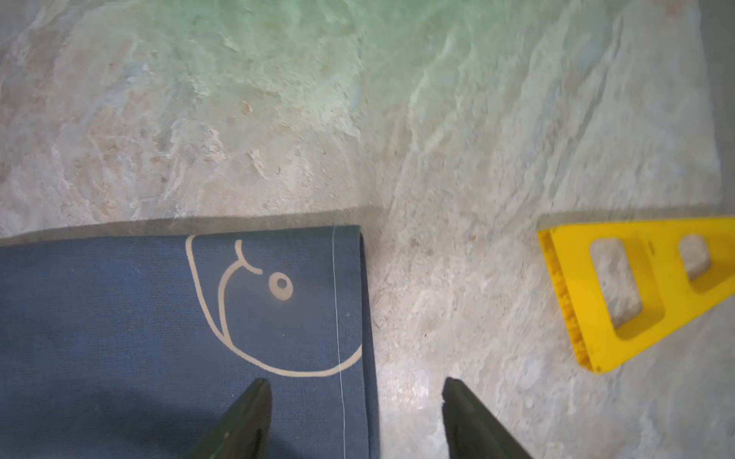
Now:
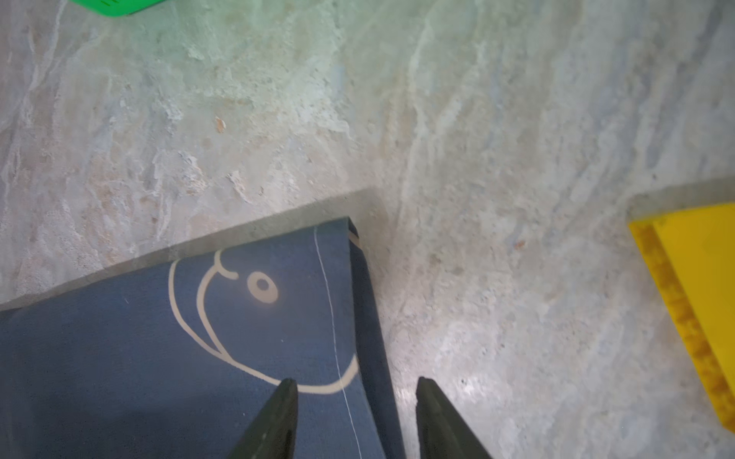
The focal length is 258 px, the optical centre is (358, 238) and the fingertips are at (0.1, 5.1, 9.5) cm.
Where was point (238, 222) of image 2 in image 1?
[252, 194]
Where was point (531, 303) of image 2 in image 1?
[476, 280]
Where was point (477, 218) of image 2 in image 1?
[446, 216]
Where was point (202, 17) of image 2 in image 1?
[242, 16]
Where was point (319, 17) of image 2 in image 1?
[346, 45]
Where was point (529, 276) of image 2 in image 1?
[476, 261]
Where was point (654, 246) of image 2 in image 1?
[550, 247]
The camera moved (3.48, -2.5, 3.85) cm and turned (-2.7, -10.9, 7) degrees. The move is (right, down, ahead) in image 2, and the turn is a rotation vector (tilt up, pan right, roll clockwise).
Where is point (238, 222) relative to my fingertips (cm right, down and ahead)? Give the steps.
In image 1: (252, 194)
Lens distortion: small
Corrected for the turn = (252, 194) rotated by (2.7, 10.9, -7) degrees = (300, 194)
Shift in x = 300 - 238 = 62 px
Pixels from centre = 300 - 358 = -58 px
Depth = (focal length * move right - pixels from centre * move ahead) / shift = (258 * 3.48 - (-58) * 3.85) / 62 = (897.84 - (-223.3)) / 62 = 1121.14 / 62 = 18.1 cm
Right of the camera = (x - centre x) * depth / focal length = (238 - 358) * 18.1 / 258 = -8.4 cm
Down from the camera = (y - centre y) * depth / focal length = (222 - 238) * 18.1 / 258 = -1.1 cm
Offset = (right, down, depth) - fingertips = (-8.4, -1.1, 18.1) - (0.1, 5.1, 9.5) = (-8.5, -6.2, 8.6) cm
Between the fingers? no
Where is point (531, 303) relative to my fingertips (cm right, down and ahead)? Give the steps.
In image 1: (476, 280)
Lens distortion: small
Corrected for the turn = (476, 280) rotated by (2.7, 10.9, -7) degrees = (545, 252)
Shift in y = 252 - 303 = -51 px
Pixels from centre = 252 - 238 = 14 px
Depth = (focal length * move down - pixels from centre * move ahead) / shift = (258 * (-2.5) - 14 * 3.85) / (-51) = (-645 - 53.9) / (-51) = -698.9 / (-51) = 13.7 cm
Right of the camera ≈ 9.2 cm
Down from the camera ≈ 3.2 cm
Offset = (right, down, depth) - fingertips = (9.2, 3.2, 13.7) - (0.1, 5.1, 9.5) = (9.1, -1.9, 4.2) cm
Between the fingers? no
